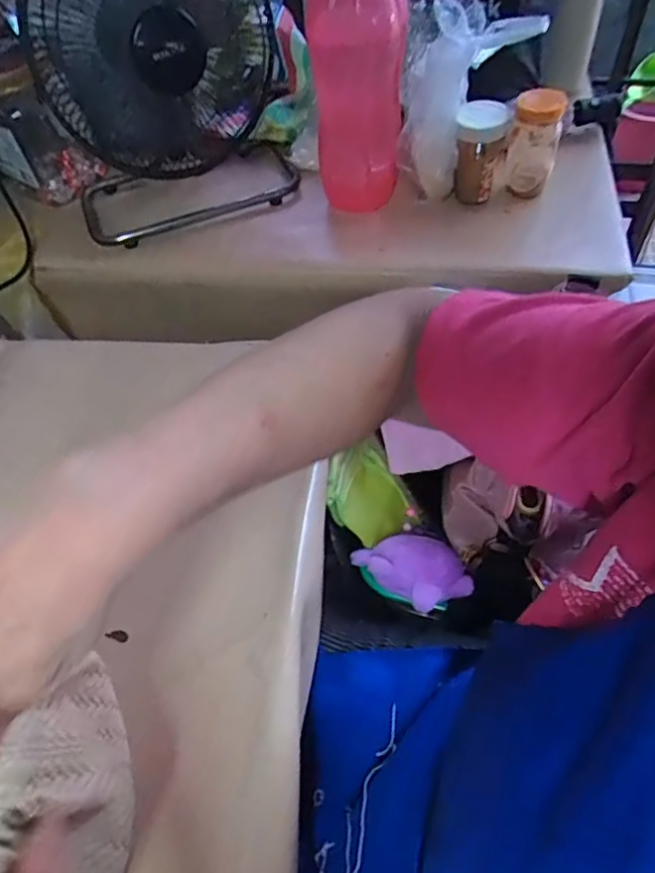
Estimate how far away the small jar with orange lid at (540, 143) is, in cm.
73.2
